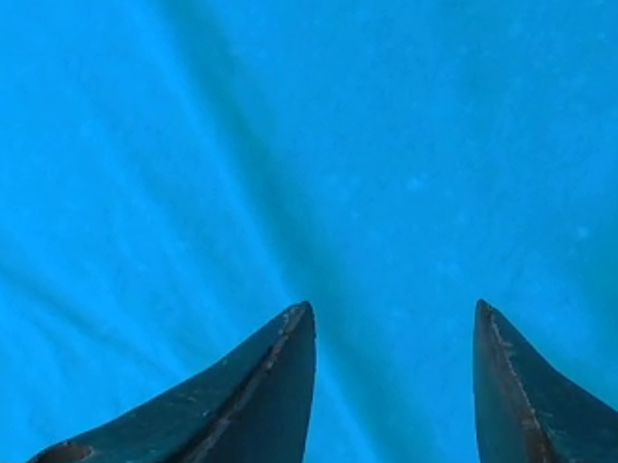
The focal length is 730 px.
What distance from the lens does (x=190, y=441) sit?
0.083 m

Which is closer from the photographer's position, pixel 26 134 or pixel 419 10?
pixel 419 10

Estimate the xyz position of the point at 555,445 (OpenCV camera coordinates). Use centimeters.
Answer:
(2.7, 2.3, 7.6)

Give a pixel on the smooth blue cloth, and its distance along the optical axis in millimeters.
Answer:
(423,34), 205 millimeters

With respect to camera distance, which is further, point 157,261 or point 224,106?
point 157,261

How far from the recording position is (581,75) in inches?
7.33

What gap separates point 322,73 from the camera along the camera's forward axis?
223 millimetres

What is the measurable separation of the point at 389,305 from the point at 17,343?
0.165 meters

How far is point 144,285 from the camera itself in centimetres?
27.3

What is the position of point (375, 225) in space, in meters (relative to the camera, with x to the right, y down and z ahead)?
(0.021, -0.002, 0.225)

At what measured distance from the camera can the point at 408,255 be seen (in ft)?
0.726

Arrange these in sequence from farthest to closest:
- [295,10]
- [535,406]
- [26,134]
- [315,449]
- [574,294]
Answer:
[26,134] → [315,449] → [295,10] → [574,294] → [535,406]

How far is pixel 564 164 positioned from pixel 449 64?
4.3 cm

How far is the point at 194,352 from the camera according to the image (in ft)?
0.878

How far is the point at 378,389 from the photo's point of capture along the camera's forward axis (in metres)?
0.236

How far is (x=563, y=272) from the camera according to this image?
0.200 meters

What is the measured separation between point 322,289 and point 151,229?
6.8 cm

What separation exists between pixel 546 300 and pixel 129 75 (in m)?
0.156
